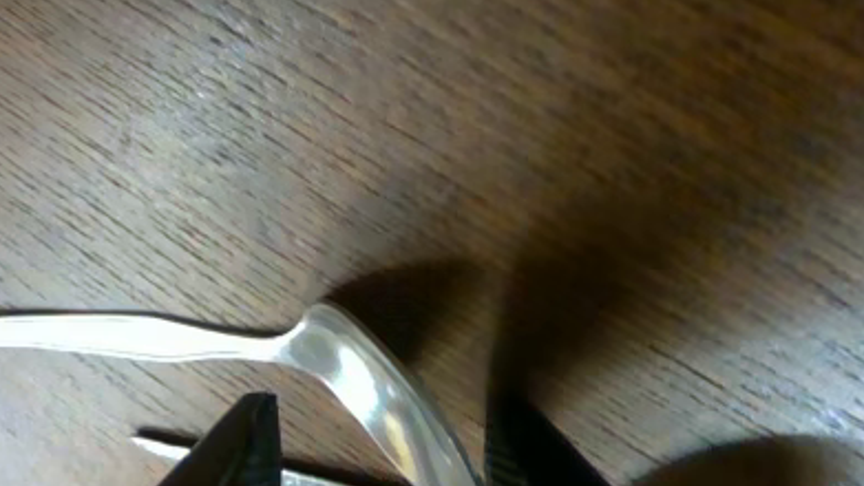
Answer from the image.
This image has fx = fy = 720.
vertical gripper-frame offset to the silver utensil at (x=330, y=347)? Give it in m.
Up 0.003 m
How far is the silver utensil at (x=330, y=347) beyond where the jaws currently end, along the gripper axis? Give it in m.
0.013 m
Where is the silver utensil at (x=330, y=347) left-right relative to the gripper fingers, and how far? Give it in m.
Left 0.008 m
